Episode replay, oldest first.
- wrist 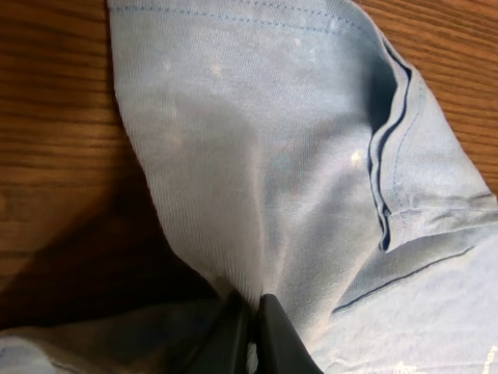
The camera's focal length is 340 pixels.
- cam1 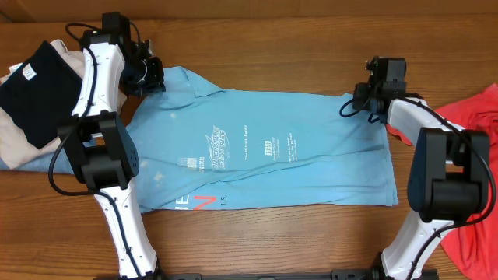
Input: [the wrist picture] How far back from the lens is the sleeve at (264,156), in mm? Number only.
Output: 136
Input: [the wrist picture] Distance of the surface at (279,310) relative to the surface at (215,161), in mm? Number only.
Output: 67
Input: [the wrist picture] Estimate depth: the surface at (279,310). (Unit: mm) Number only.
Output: 79
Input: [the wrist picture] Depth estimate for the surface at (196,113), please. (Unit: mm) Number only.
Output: 123
